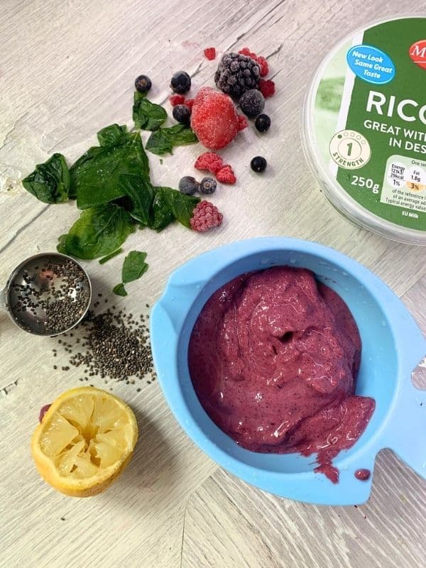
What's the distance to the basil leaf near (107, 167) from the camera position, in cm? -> Its depth is about 45 centimetres.
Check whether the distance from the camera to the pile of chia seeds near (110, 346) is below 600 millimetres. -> Yes.
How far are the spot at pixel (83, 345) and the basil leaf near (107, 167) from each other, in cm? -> It comes to 10 centimetres.
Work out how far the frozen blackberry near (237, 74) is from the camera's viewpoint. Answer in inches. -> The frozen blackberry near (237, 74) sits about 17 inches away.
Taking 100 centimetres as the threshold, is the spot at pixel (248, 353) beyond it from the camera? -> No.
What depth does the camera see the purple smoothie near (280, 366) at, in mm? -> About 407 millimetres from the camera.
